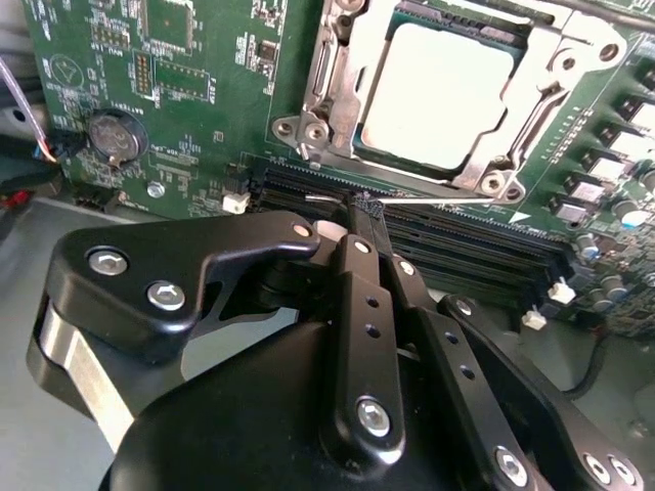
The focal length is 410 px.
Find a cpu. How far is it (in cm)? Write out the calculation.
Location: (434, 97)
Opposite edges: (420, 162), (460, 35)
Apparent span = sqrt((460 - 420)^2 + (162 - 35)^2) = 133 px
Actual span ≈ 4.4 cm
Distance = focal length * actual span / apparent span = 410 * 4.4 / 133 = 13.6 cm
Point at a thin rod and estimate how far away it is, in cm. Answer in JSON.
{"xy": [451, 201], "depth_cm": 16.3}
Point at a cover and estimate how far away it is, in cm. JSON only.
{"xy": [349, 92], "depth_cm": 13.7}
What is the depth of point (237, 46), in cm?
13.8
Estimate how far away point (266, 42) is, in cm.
13.6
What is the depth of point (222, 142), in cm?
16.4
